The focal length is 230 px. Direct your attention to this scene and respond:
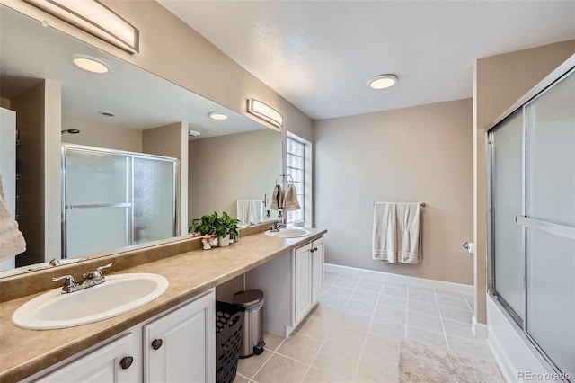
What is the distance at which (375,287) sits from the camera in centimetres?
297

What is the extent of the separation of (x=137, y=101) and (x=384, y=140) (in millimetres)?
2899

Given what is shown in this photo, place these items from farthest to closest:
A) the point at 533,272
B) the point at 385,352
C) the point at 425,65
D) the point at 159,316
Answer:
the point at 425,65, the point at 385,352, the point at 533,272, the point at 159,316

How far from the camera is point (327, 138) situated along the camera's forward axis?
3.59 meters

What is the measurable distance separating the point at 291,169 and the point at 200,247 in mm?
1943

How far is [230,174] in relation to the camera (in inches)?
83.3

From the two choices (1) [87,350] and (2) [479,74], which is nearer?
(1) [87,350]

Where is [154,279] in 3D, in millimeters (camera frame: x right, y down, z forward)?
(-629, 416, 1091)

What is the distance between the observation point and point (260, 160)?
2.50 meters

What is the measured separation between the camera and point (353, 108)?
3146mm

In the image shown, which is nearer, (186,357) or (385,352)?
(186,357)

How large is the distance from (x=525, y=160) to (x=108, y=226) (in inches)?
101

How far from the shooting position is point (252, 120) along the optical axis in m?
2.25

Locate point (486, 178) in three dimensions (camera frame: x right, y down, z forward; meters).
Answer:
(1.68, -0.11, 1.94)

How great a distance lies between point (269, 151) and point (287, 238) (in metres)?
1.03

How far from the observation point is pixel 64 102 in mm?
1095

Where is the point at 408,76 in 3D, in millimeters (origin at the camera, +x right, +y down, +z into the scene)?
(1201, -1139, 2285)

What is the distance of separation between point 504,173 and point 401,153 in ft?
4.66

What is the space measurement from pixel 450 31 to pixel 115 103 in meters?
2.26

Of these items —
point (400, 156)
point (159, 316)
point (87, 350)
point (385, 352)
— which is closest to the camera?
point (87, 350)

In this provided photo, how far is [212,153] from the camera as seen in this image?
1.94 meters

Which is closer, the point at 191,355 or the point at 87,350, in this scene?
the point at 87,350

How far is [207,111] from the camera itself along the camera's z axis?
1.82 metres
